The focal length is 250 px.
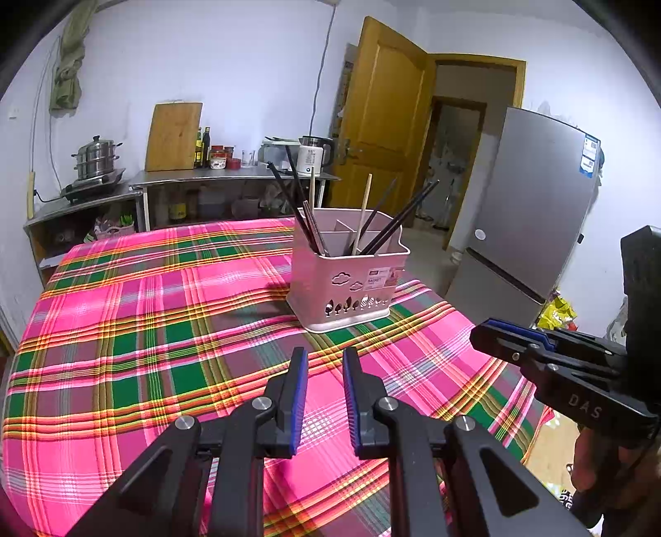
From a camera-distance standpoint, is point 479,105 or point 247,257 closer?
point 247,257

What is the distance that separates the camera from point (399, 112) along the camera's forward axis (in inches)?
58.48

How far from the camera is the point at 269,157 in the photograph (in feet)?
4.78

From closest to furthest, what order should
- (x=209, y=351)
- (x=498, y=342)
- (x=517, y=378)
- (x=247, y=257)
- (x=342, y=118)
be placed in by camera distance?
1. (x=498, y=342)
2. (x=209, y=351)
3. (x=517, y=378)
4. (x=247, y=257)
5. (x=342, y=118)

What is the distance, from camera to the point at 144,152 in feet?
3.58

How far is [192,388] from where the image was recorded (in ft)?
0.74

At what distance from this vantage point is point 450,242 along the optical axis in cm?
296.4

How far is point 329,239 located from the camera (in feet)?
1.06

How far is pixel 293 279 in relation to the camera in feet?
1.18

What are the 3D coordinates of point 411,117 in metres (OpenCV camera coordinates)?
(0.651, -1.333, 1.561)

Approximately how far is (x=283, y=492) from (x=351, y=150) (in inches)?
67.45

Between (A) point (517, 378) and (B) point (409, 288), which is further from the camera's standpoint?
(B) point (409, 288)

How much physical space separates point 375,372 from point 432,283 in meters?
2.04

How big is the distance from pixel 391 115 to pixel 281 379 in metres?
1.94

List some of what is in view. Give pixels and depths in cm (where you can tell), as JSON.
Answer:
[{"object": "pink utensil basket", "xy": [351, 285], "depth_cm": 32.4}, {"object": "grey fridge", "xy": [533, 215], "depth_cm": 77.8}, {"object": "table", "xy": [124, 331], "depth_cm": 25.6}, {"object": "wooden chopstick", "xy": [362, 215]}]

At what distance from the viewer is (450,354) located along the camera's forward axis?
34.3 cm

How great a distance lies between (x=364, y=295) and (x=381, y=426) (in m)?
0.28

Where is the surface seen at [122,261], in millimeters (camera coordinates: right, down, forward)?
(-412, -55, 385)
